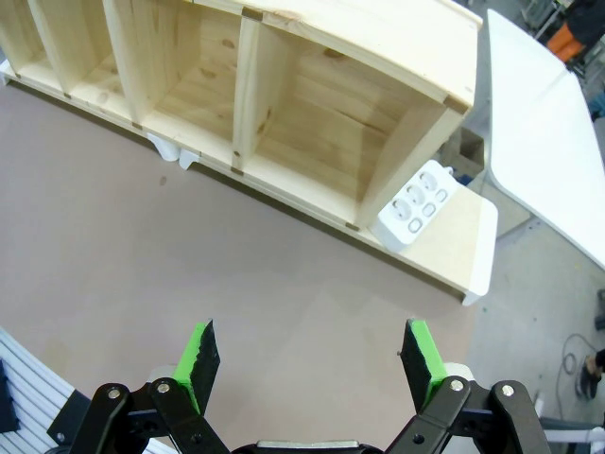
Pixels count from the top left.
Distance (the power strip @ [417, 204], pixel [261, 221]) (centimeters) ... 25
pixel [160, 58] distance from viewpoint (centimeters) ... 43
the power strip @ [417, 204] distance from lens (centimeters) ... 51
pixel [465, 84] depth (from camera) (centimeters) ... 26
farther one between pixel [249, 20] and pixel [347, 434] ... pixel [347, 434]
